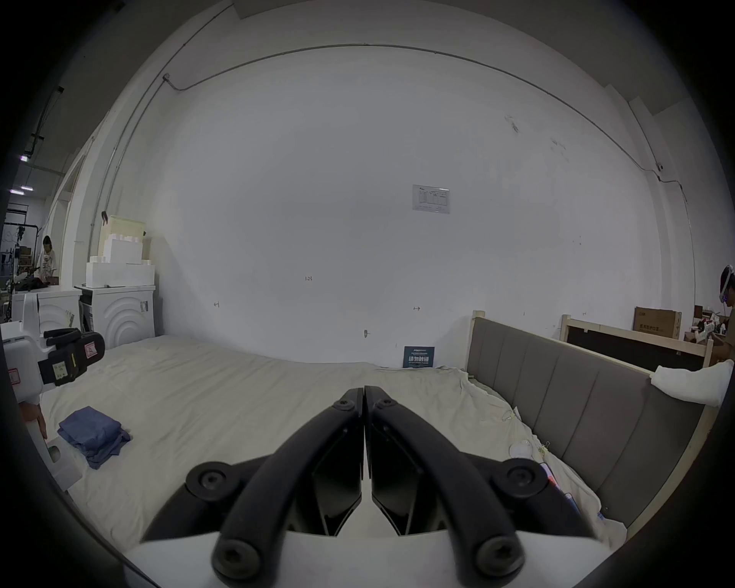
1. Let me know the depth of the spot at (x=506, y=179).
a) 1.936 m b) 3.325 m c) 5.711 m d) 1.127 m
d)
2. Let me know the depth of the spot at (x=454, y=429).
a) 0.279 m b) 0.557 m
b)
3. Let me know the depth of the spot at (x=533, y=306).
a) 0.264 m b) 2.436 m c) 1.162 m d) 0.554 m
c)
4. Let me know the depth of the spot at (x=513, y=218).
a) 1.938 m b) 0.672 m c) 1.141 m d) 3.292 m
c)
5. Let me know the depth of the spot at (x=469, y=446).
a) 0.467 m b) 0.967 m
a)
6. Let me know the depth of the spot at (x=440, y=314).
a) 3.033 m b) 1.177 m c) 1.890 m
b)
